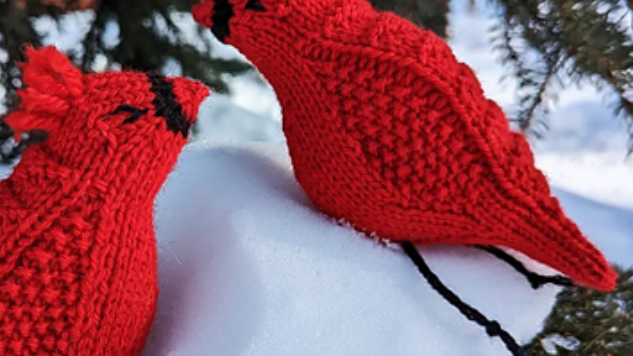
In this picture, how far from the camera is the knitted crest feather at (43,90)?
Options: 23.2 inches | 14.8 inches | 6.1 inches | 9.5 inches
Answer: 14.8 inches
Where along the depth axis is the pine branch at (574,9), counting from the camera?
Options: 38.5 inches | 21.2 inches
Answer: 21.2 inches
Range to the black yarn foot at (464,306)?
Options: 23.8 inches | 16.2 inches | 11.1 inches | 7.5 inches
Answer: 16.2 inches
